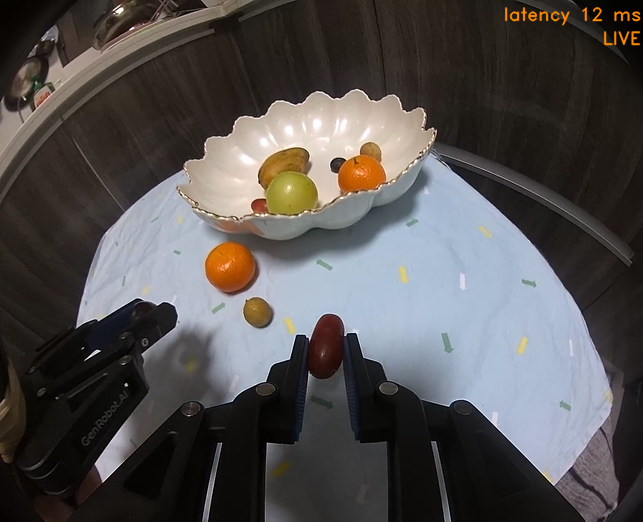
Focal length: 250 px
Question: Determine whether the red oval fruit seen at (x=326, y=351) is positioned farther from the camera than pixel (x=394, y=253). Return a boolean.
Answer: False

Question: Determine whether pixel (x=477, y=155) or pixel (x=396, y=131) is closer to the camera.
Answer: pixel (x=396, y=131)

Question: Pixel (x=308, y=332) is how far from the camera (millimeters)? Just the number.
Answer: 181

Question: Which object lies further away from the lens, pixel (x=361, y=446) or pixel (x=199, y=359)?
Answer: pixel (x=199, y=359)

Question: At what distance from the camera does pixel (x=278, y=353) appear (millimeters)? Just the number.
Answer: 175

